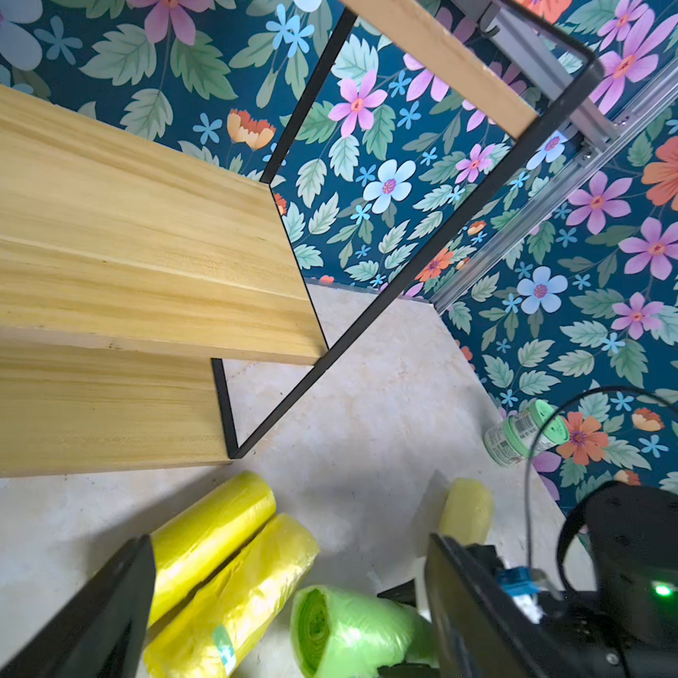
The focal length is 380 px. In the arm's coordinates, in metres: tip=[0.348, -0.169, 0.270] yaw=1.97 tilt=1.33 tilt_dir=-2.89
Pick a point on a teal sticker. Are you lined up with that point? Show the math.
Teal sticker: at (222, 641)
Spot straight below the gripper: (192, 629)
Error right in the picture: about 0.058 m
Error up in the picture: about 0.021 m (measured in the arm's xy plane; from this camera angle, the point appears below the landing spot)
Picture right, in the arm's axes = (cos(yaw), sin(yaw)) = (cos(1.97), sin(1.97)) = (-0.389, 0.921)
Picture up, in the arm's axes = (-sin(yaw), cos(yaw)) = (-0.921, -0.389)
Move = error right * picture right + error up * picture up = 0.058 * (-0.389, 0.921) + 0.021 * (-0.921, -0.389) = (-0.042, 0.045) m
New position = tip + move = (0.348, -0.169) + (-0.042, 0.045) = (0.306, -0.124) m
Distance to move = sqrt((-0.042)^2 + 0.045^2) = 0.062 m
Lined up (within 0.02 m)? 0.062 >= 0.02, so no
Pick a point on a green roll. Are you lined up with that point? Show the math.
Green roll: at (355, 634)
Spot straight below the gripper: (192, 629)
Error right in the picture: about 0.129 m
Error up in the picture: about 0.023 m
Picture right, in the arm's axes = (cos(yaw), sin(yaw)) = (cos(1.97), sin(1.97)) = (-0.389, 0.921)
Picture up, in the arm's axes = (-sin(yaw), cos(yaw)) = (-0.921, -0.389)
Move = error right * picture right + error up * picture up = 0.129 * (-0.389, 0.921) + 0.023 * (-0.921, -0.389) = (-0.071, 0.110) m
New position = tip + move = (0.348, -0.169) + (-0.071, 0.110) = (0.277, -0.059) m
Distance to move = sqrt((-0.071)^2 + 0.110^2) = 0.131 m
Lined up (within 0.02 m)? 0.131 >= 0.02, so no
